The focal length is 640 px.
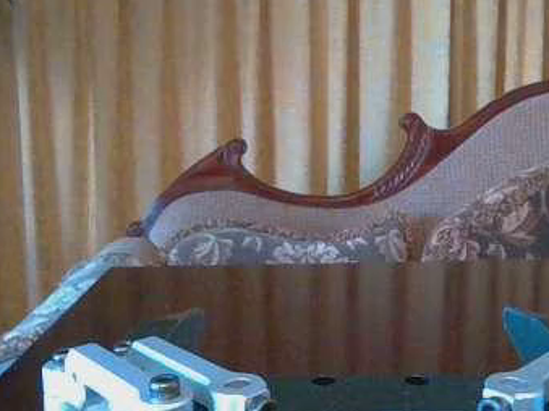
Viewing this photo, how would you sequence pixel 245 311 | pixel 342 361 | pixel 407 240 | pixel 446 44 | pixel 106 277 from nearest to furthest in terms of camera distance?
1. pixel 342 361
2. pixel 245 311
3. pixel 106 277
4. pixel 407 240
5. pixel 446 44

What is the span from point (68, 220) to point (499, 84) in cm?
180.8

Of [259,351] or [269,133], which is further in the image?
[269,133]

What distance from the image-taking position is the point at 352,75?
2500 mm

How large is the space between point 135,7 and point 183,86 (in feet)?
1.145

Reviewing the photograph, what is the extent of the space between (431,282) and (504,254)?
1.069m

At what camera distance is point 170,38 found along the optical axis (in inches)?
97.08

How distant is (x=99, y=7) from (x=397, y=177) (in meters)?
1.315

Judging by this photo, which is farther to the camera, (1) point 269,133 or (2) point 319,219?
(1) point 269,133

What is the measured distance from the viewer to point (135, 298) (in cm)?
75.5

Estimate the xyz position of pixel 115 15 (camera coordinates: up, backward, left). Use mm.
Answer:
(729, -2450, 602)

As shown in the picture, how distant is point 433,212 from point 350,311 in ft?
4.400

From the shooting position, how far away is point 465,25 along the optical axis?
2.486 metres

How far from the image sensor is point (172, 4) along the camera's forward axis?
2445 mm

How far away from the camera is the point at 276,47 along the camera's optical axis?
247.8 centimetres

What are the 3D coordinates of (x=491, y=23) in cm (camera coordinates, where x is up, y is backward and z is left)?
(73.7, -248.4, -87.7)

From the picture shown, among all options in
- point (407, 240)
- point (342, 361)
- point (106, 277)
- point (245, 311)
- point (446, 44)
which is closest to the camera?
point (342, 361)

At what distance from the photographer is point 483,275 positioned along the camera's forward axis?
79.5cm

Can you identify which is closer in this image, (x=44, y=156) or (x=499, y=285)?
(x=499, y=285)

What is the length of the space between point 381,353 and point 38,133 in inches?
87.27

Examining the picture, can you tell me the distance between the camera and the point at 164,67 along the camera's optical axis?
2485 mm

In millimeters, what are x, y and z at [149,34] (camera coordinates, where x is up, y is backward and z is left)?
(659, -2463, 475)

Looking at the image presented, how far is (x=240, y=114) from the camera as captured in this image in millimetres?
2522
